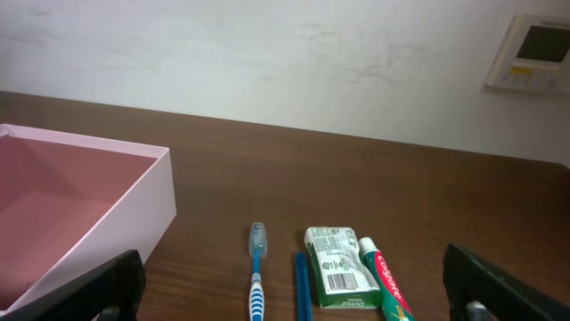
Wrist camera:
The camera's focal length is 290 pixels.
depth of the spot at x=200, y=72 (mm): 584
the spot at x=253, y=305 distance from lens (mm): 247
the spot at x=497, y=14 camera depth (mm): 486
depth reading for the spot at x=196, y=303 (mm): 256
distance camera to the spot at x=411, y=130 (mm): 604
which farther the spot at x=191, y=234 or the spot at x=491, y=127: spot at x=491, y=127
